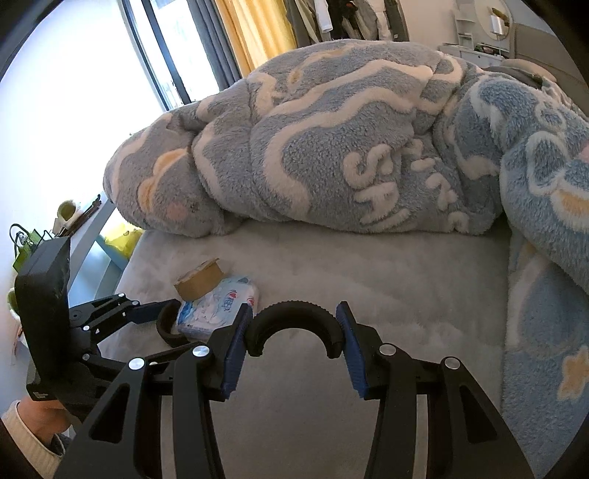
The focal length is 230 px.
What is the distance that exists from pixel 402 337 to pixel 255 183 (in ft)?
0.58

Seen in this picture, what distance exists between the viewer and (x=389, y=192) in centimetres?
18.0

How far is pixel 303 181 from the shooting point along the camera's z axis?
18.4 centimetres

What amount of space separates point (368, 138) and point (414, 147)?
0.210 ft

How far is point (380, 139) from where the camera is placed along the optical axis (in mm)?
167

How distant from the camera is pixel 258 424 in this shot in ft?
0.38

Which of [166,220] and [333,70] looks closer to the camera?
[333,70]

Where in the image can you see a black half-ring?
[294, 313]

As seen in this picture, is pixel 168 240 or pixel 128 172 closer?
pixel 128 172

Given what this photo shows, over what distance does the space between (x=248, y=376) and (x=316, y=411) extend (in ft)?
0.19

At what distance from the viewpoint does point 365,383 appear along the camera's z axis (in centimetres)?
6.3

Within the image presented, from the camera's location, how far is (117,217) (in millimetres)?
1002

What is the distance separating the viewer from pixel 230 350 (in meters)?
0.08

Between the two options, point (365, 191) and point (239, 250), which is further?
point (239, 250)

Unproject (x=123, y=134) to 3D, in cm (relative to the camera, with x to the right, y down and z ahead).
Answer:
(-125.2, -83.9, 115.2)

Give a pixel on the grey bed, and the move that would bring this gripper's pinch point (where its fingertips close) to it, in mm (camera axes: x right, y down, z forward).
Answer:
(368, 265), offset (65, -21, 65)

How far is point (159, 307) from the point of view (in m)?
0.19

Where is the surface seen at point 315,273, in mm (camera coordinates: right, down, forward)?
(19, 23, 202)
